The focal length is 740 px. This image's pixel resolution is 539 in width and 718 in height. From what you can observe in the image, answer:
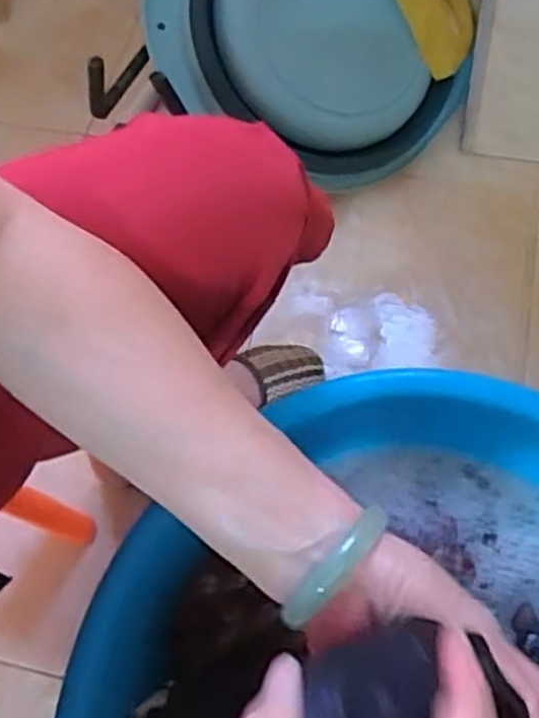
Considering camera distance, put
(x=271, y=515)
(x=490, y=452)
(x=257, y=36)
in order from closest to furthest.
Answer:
(x=271, y=515) → (x=490, y=452) → (x=257, y=36)

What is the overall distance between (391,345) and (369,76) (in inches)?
11.75

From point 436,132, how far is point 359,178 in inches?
4.61

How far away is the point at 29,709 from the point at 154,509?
0.263 metres

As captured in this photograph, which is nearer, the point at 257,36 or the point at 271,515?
the point at 271,515

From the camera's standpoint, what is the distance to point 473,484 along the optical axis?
0.661 meters

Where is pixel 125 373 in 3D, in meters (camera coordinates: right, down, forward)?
(-0.062, 0.003, 0.335)

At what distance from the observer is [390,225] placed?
2.791ft

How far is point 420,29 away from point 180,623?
2.095 ft

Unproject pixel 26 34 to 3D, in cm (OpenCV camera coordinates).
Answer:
(-36.9, -49.9, 108.8)

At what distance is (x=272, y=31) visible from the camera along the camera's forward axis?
2.400 feet

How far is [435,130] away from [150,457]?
2.104ft

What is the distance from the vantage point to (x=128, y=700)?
1.930 ft

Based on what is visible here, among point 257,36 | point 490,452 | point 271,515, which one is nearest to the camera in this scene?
point 271,515

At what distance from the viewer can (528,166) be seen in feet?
2.776

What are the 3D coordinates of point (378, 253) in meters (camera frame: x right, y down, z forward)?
(0.128, -0.127, 0.841)

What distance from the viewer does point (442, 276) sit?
821 mm

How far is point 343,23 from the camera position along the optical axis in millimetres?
749

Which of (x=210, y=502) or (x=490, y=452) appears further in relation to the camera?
(x=490, y=452)

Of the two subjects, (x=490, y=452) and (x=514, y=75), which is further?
(x=514, y=75)

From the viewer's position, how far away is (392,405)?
0.627m

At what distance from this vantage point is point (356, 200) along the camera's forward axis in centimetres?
86.6

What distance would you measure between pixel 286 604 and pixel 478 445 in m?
0.345
